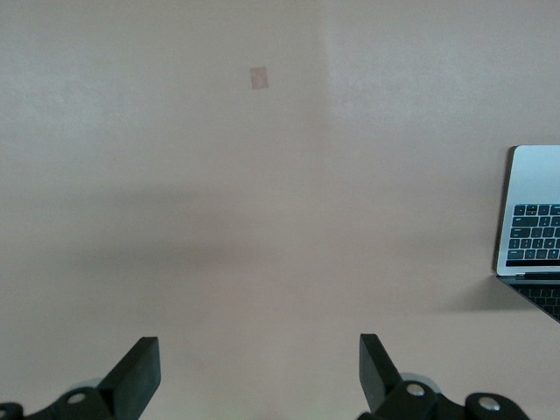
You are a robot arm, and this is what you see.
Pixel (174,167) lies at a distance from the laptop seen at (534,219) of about 56.8cm.
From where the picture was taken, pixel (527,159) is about 50.9cm away.
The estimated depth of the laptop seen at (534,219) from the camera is 53.2cm.
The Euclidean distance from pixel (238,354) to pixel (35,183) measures 43.0cm.
